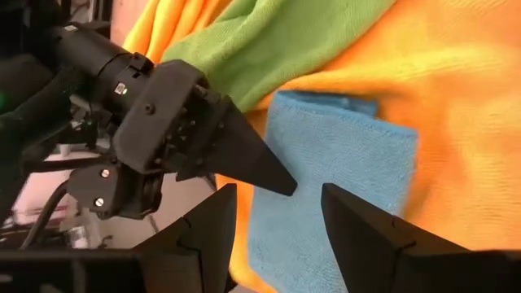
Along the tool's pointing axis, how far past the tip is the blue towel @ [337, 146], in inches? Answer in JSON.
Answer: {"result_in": 2.5}
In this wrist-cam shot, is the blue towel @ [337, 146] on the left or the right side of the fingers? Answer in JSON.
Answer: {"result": "right"}
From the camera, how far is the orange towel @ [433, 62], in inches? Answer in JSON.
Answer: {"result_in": 5.6}
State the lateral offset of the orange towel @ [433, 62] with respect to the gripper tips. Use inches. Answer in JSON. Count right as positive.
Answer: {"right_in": 3.3}
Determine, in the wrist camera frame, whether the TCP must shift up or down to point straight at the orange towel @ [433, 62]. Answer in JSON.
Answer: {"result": "up"}
